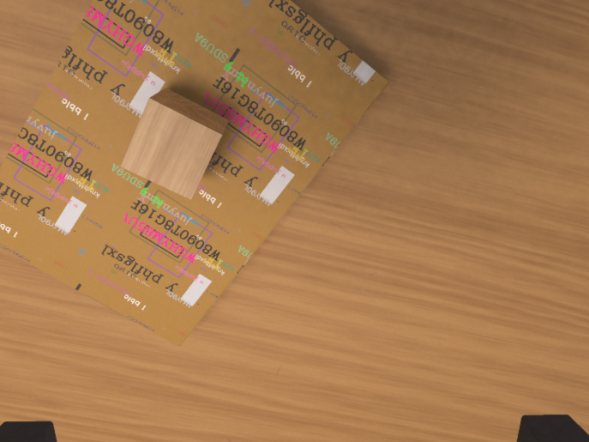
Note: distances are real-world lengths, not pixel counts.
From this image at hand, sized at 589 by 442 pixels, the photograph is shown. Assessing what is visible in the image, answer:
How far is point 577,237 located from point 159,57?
291mm

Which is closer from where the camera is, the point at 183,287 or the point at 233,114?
the point at 233,114

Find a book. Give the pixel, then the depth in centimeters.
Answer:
[247, 178], 28.2 centimeters

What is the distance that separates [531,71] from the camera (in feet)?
0.942

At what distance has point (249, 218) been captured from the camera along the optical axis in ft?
0.956

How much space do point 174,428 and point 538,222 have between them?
12.18 inches

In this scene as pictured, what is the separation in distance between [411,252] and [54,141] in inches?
9.08

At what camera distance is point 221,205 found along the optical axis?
288 mm

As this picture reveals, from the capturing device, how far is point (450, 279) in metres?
0.339

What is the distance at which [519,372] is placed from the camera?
373mm

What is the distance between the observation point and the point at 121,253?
0.975 ft

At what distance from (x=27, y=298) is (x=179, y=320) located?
10.9 centimetres

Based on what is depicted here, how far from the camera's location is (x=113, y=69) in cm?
25.7

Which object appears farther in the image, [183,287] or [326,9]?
[183,287]

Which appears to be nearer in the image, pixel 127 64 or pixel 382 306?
pixel 127 64

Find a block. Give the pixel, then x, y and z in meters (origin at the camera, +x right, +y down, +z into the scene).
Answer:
(174, 142), at (-0.058, -0.038, 0.235)

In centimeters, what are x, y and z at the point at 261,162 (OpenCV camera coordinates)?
(-1.9, -3.3, 27.9)

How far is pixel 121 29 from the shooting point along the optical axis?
9.82 inches

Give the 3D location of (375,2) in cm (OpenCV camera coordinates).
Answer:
(4.5, -12.2, 27.0)
